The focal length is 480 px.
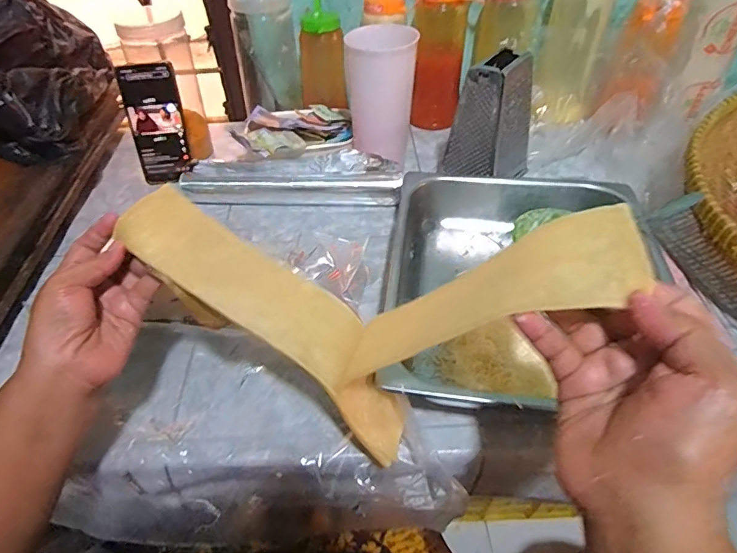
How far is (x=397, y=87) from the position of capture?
611mm

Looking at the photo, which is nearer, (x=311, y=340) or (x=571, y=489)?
(x=571, y=489)

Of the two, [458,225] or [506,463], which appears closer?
[506,463]

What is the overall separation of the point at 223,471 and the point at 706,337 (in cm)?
36.4

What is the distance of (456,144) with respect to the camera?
0.641 m

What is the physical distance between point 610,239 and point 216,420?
349 mm

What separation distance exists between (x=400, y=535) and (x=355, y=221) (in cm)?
38.8

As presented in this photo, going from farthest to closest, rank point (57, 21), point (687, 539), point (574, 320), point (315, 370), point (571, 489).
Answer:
point (57, 21)
point (315, 370)
point (574, 320)
point (571, 489)
point (687, 539)

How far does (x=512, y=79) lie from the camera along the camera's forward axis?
0.581 m

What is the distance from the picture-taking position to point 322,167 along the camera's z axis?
0.666 m

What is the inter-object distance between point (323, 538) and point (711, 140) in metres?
0.641

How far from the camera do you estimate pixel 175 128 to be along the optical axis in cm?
67.1

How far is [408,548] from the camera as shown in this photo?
1.849ft

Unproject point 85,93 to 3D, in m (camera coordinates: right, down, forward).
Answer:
(-0.399, -0.257, 0.644)

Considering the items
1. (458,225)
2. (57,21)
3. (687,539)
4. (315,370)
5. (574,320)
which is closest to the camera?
(687,539)

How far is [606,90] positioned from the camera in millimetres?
733

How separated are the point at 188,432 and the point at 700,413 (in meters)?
0.376

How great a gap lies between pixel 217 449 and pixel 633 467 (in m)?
0.322

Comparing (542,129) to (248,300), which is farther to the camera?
(542,129)

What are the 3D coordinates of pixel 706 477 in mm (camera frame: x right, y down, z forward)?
(131, 78, 200)

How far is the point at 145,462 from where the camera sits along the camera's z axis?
1.330 ft

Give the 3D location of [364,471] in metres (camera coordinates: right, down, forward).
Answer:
(-0.004, 0.165, 0.406)

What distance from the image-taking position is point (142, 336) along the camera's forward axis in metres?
0.493
